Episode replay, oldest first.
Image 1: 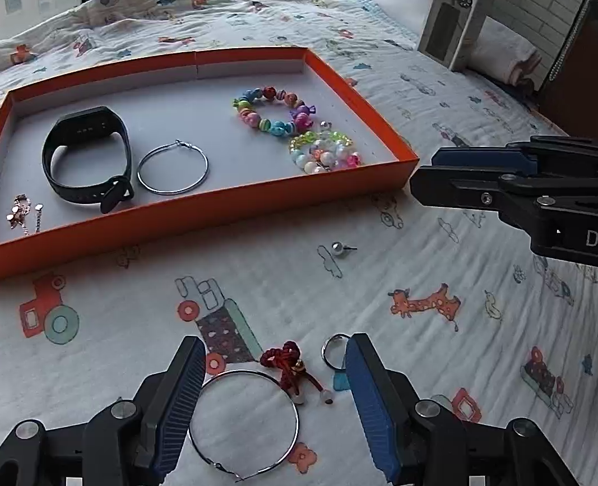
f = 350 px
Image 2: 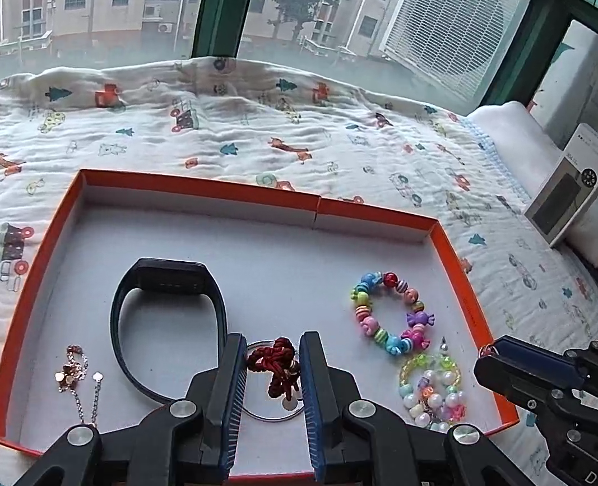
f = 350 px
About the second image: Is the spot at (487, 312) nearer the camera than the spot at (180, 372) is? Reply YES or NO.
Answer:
NO.
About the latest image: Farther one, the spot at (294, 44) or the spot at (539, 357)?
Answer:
spot at (294, 44)
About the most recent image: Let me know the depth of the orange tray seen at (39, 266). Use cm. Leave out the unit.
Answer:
15.8
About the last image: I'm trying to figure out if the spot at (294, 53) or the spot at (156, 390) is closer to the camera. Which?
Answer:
spot at (156, 390)
